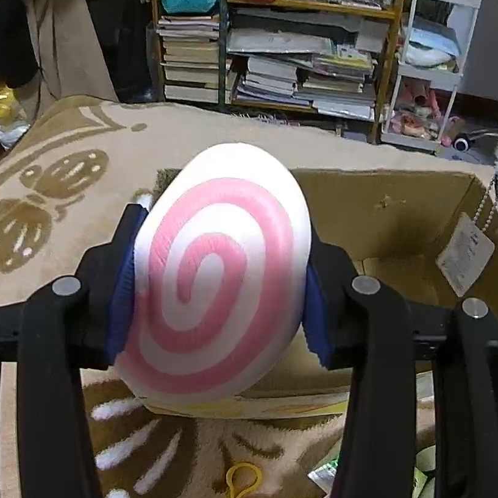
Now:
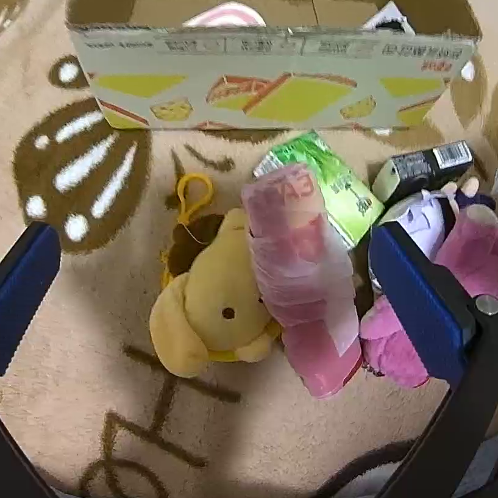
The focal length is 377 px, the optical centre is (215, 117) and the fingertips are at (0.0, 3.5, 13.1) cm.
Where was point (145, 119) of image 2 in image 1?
[193, 418]
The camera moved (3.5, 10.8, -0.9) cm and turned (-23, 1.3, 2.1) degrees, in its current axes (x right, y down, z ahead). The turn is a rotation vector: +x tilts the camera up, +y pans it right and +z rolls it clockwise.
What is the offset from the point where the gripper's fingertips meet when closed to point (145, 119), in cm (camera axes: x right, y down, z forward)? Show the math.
In image 1: (193, 418)
Lens distortion: too large to triangulate
Estimated depth ≈ 26.1 cm
Right of the camera = (x − centre x) × depth ÷ focal length = (145 − 215) × 26.1 ÷ 377 = -4.8 cm
Down from the camera = (y − centre y) × depth ÷ focal length = (119 − 117) × 26.1 ÷ 377 = 0.1 cm
Offset = (right, down, depth) − fingertips = (-4.8, 0.1, 26.1) − (0.0, 3.5, 13.1) = (-4.8, -3.4, 13.0) cm
If I closed now, would that point be between the fingertips? no
